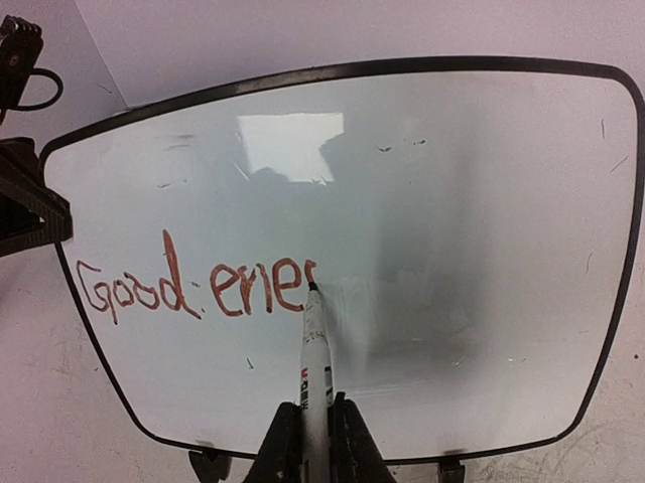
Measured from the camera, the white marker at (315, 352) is 0.111 m away.
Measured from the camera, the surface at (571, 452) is 0.163 m away.
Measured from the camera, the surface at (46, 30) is 0.494 m away.
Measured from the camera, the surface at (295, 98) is 0.119 m away.
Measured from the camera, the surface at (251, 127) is 0.125 m away.
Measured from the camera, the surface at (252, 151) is 0.128 m away.
